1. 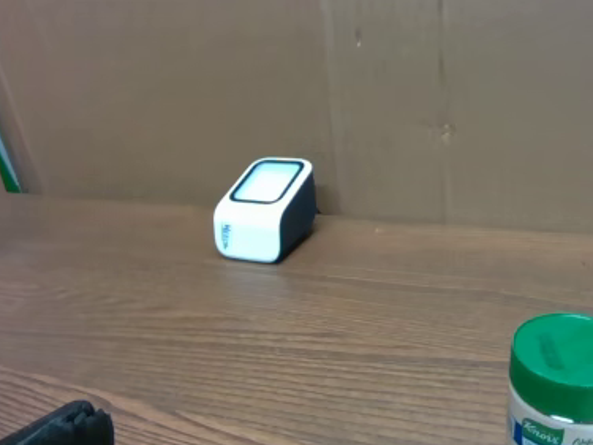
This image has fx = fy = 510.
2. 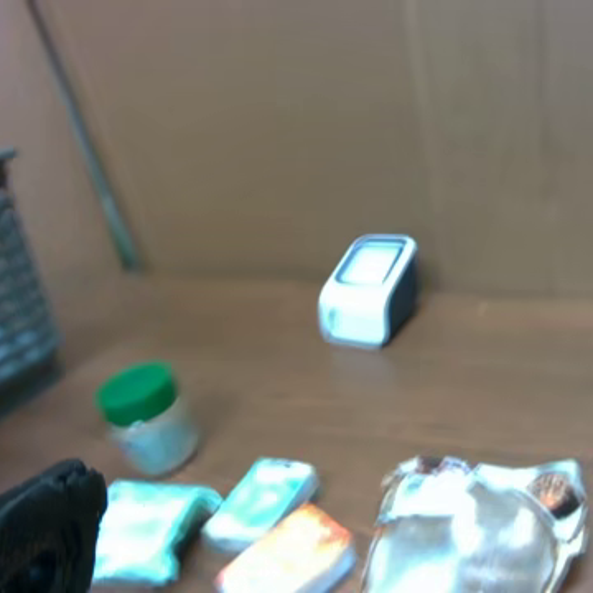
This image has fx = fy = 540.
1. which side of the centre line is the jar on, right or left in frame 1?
Right.
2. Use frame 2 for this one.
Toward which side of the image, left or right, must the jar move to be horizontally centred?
Right.
